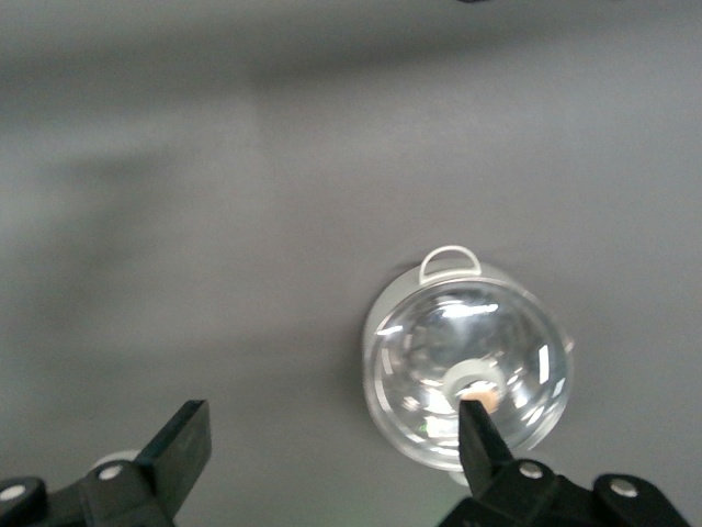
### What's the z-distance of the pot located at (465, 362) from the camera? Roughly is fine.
~467mm

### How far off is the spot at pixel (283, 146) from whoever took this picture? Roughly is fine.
~589mm

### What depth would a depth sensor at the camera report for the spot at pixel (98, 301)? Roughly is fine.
~633mm

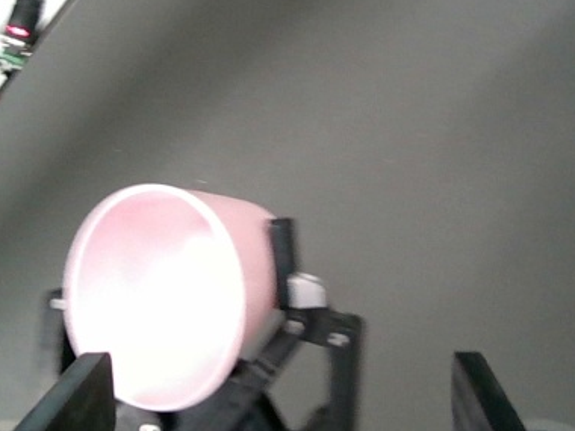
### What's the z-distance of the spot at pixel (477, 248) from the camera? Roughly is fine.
~603mm

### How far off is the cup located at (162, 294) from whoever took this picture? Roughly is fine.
~260mm

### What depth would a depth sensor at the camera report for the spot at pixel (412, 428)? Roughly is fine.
~670mm

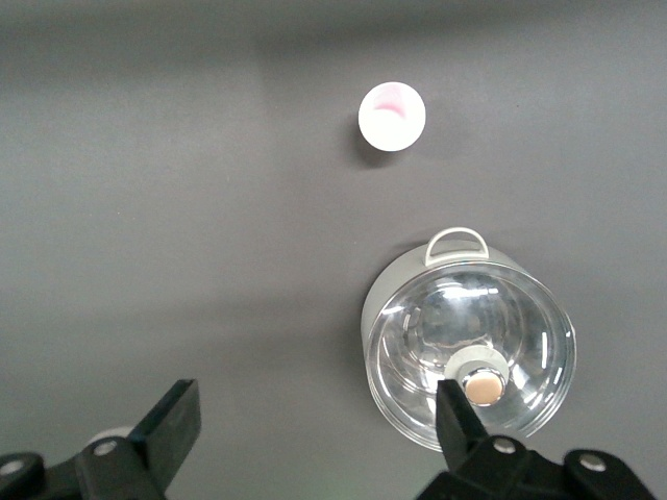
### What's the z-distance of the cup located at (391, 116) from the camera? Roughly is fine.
~538mm

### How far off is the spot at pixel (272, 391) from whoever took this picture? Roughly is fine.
~626mm

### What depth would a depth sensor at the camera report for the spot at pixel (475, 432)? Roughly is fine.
~114mm

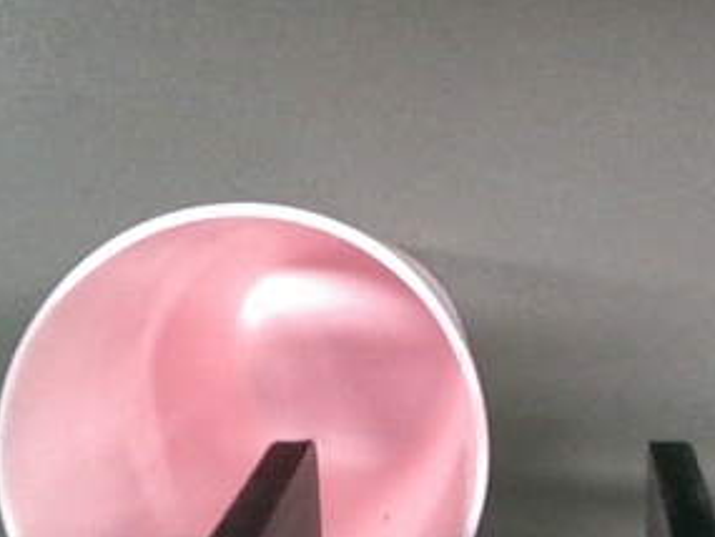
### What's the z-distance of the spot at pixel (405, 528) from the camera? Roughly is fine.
~199mm

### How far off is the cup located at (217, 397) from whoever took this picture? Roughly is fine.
~224mm

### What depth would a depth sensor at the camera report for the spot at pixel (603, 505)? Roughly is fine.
~232mm

